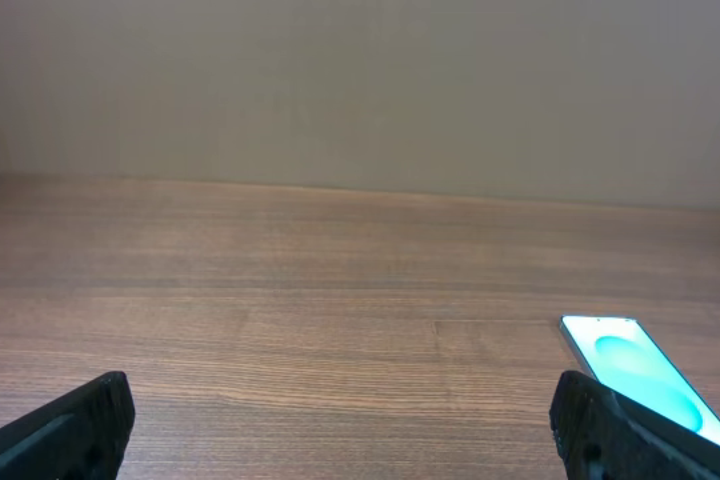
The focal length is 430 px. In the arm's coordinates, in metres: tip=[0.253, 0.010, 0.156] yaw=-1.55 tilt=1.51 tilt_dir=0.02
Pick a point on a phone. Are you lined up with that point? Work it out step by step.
Phone: at (616, 351)
Spot straight below the gripper: below the image
Gap right in the image ~ 0.233 m
Gap up in the image ~ 0.198 m
Image right, in the arm's axes = (cos(yaw), sin(yaw)) = (cos(-1.55), sin(-1.55)) = (0.021, -1.000)
Image up, in the arm's axes = (-sin(yaw), cos(yaw)) = (1.000, 0.021)
Move = gap right * image right + gap up * image up = 0.233 * (0.021, -1.000) + 0.198 * (1.000, 0.021) = (0.203, -0.229) m
New position = tip + move = (0.253, 0.010) + (0.203, -0.229) = (0.456, -0.219) m
Length of the move = sqrt(0.203**2 + (-0.229)**2) = 0.306 m
Lined up (within 0.02 m)? 0.306 >= 0.02, so no
